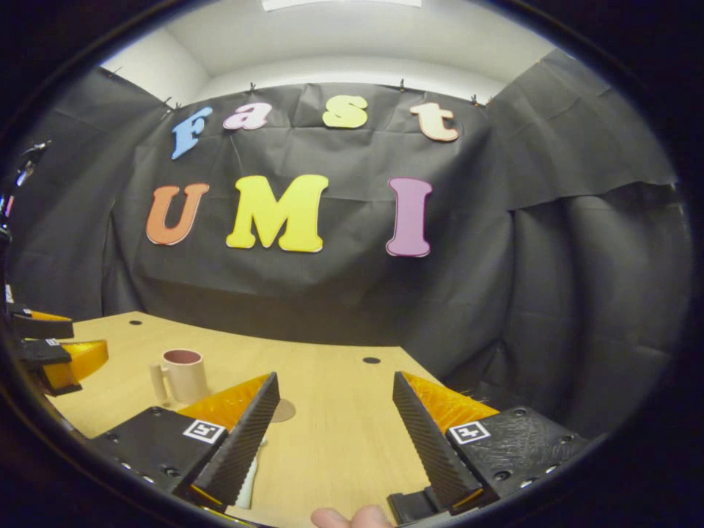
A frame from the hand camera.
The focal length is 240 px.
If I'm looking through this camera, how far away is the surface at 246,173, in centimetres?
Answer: It's roughly 85.6 centimetres from the lens.
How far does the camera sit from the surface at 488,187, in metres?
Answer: 0.764 metres from the camera.
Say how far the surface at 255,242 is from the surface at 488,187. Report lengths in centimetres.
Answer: About 91.8 centimetres, straight-line.
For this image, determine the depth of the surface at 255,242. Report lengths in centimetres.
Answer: I'd estimate 78.4 centimetres.
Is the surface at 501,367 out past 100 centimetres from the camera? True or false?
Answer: false
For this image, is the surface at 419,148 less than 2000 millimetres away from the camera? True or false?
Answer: true
